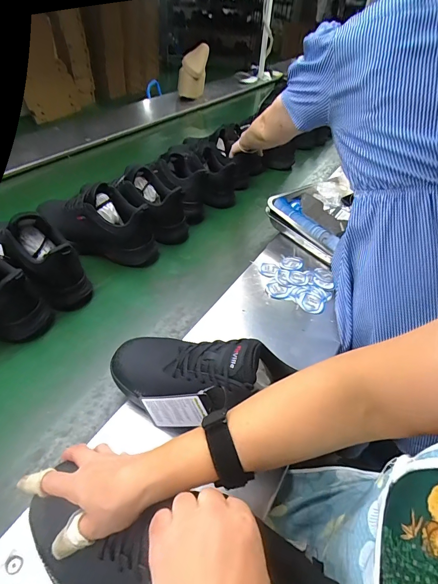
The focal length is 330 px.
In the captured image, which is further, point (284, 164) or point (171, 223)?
point (284, 164)

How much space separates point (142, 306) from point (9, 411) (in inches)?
10.49

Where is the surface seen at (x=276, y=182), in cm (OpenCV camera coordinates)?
(19.7, -37.3, 112.6)

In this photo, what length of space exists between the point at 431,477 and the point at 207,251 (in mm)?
682

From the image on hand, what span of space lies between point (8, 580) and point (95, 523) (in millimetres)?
155

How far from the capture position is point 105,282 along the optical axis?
0.685m

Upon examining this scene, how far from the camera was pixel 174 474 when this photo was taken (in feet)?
0.884

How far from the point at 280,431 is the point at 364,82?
1.534ft

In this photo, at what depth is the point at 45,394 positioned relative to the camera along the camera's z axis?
1.655 feet

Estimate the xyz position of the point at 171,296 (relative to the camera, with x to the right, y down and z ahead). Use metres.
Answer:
(-0.097, 0.010, 0.673)

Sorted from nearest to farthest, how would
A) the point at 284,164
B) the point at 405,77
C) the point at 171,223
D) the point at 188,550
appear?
the point at 188,550 < the point at 405,77 < the point at 171,223 < the point at 284,164

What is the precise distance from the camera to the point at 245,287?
26.61 inches

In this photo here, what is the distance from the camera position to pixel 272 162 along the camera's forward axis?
1.096m

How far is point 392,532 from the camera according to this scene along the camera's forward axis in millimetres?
176

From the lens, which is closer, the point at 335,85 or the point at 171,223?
the point at 335,85

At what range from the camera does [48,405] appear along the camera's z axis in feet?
1.610

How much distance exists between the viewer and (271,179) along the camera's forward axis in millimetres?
1120

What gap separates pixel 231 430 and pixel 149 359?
0.208 meters

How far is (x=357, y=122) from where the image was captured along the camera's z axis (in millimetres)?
490

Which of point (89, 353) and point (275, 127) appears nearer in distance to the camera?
point (89, 353)

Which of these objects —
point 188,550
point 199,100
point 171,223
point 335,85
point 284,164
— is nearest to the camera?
point 188,550

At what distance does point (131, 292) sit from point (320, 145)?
1.026 m

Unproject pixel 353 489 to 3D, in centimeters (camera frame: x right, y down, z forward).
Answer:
(16.8, 24.7, 41.3)
